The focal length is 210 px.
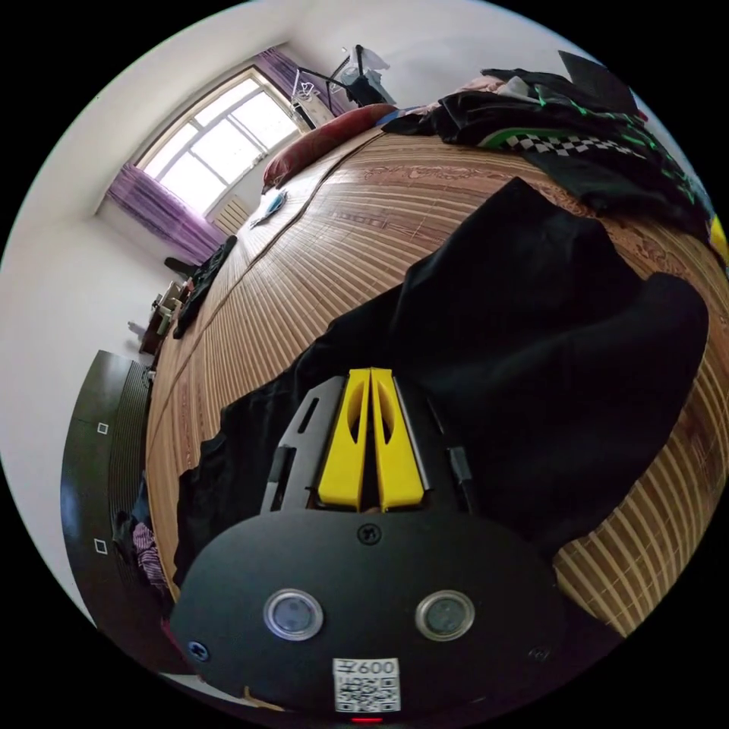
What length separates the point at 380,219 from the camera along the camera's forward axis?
25.1 cm

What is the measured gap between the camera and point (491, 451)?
11.5cm

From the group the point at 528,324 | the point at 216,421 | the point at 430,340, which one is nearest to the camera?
the point at 528,324

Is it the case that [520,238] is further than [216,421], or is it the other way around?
[216,421]

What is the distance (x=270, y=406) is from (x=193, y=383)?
1.191 ft

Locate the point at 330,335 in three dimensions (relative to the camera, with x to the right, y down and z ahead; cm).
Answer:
(-3.4, -3.4, 19.6)

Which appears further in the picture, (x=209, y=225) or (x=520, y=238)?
(x=209, y=225)

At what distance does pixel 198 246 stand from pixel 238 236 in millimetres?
3153

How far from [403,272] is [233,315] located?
0.375 metres

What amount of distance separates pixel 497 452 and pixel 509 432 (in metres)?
0.015

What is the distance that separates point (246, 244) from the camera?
25.39 inches

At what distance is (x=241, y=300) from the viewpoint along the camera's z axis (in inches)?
15.68

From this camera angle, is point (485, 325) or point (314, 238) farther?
point (314, 238)

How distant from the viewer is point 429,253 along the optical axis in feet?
0.633

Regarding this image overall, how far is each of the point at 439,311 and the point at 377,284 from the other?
8.9cm

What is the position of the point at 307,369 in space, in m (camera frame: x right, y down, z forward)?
(-0.058, -0.002, 0.202)

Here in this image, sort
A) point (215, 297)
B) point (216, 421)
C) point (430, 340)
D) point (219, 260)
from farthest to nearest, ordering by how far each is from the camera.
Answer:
point (219, 260)
point (215, 297)
point (216, 421)
point (430, 340)

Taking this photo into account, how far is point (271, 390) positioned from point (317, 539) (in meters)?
0.223

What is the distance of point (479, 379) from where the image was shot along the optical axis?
133mm

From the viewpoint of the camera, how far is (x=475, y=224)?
0.145m

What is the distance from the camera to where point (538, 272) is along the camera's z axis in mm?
120

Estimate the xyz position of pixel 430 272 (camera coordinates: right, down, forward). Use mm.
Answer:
(51, -81, 161)

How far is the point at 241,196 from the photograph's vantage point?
8.628ft
